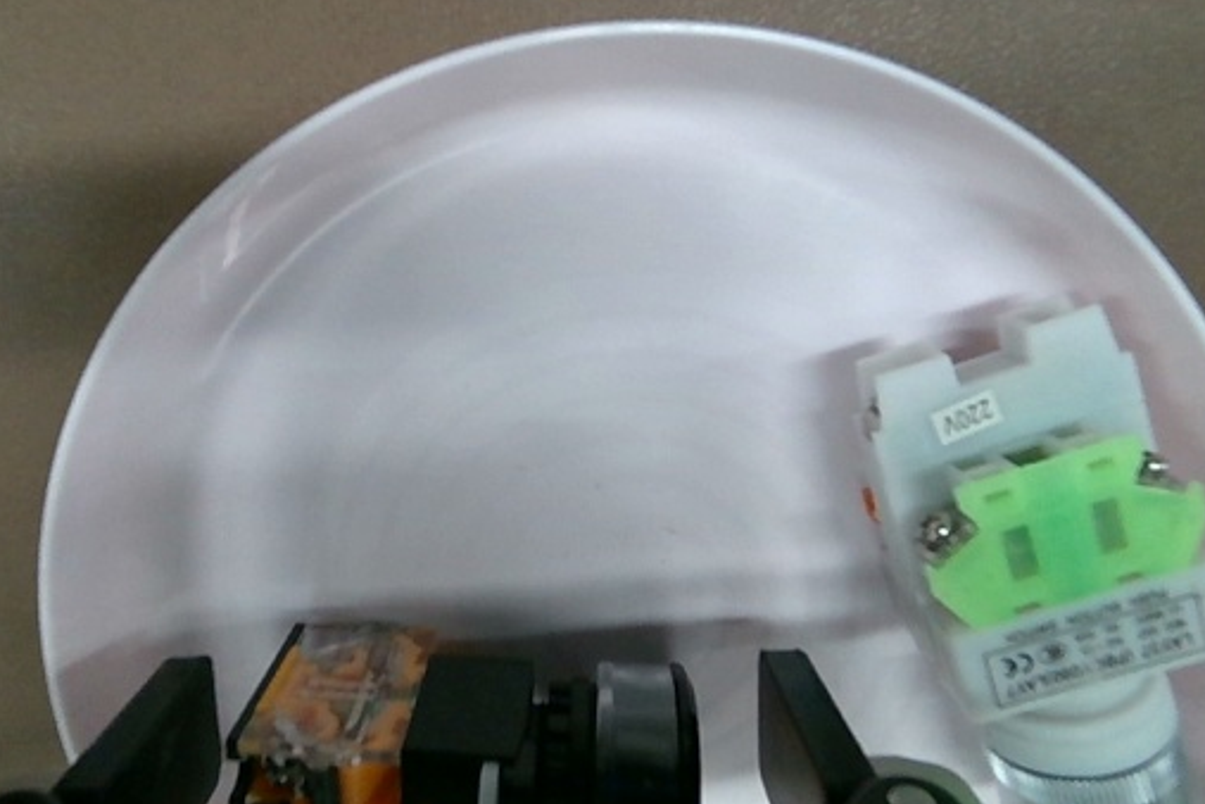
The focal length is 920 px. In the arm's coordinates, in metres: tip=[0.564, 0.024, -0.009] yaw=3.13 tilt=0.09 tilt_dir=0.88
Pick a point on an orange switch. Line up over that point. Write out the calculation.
Orange switch: pixel (459, 750)
Going straight down, the gripper lands at: (486, 669)
Gap right in the picture ≈ 0.001 m
Gap up in the picture ≈ 0.010 m (measured in the arm's xy plane; from this camera angle, the point appears below the landing spot)
Picture right, in the arm's axes = (cos(yaw), sin(yaw)) = (cos(3.13), sin(3.13)) = (-1.000, 0.012)
Picture up, in the arm's axes = (-sin(yaw), cos(yaw)) = (-0.012, -1.000)
Move = gap right × picture right + gap up × picture up = 0.001 × (-1.000, 0.012) + 0.010 × (-0.012, -1.000) = (-0.001, -0.010) m
New position = tip + move = (0.564, 0.024) + (-0.001, -0.010) = (0.563, 0.014) m
Distance to move = √((-0.001)² + (-0.010)²) = 0.010 m
Lined up before moving (within 0.02 m)? 0.010 < 0.02, so yes
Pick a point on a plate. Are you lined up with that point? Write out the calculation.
Plate: pixel (497, 379)
Going straight down, the gripper lands at: (486, 669)
Gap right in the picture ≈ 0.004 m
Gap up in the picture ≈ 0.055 m
Picture right, in the arm's axes = (cos(yaw), sin(yaw)) = (cos(3.13), sin(3.13)) = (-1.000, 0.012)
Picture up, in the arm's axes = (-sin(yaw), cos(yaw)) = (-0.012, -1.000)
Move = gap right × picture right + gap up × picture up = 0.004 × (-1.000, 0.012) + 0.055 × (-0.012, -1.000) = (-0.005, -0.055) m
New position = tip + move = (0.564, 0.024) + (-0.005, -0.055) = (0.559, -0.031) m
Distance to move = √((-0.005)² + (-0.055)²) = 0.055 m
Lined up (within 0.02 m)? 0.055 ≥ 0.02, so no
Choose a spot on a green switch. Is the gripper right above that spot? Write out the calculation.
Green switch: pixel (1054, 581)
Going straight down, the gripper lands at: (486, 669)
Gap right in the picture ≈ 0.081 m
Gap up in the picture ≈ 0.034 m
Picture right, in the arm's axes = (cos(yaw), sin(yaw)) = (cos(3.13), sin(3.13)) = (-1.000, 0.012)
Picture up, in the arm's axes = (-sin(yaw), cos(yaw)) = (-0.012, -1.000)
Move = gap right × picture right + gap up × picture up = 0.081 × (-1.000, 0.012) + 0.034 × (-0.012, -1.000) = (-0.081, -0.033) m
New position = tip + move = (0.564, 0.024) + (-0.081, -0.033) = (0.483, -0.009) m
Distance to move = √((-0.081)² + (-0.033)²) = 0.087 m
Lined up (within 0.02 m)? 0.087 ≥ 0.02, so no
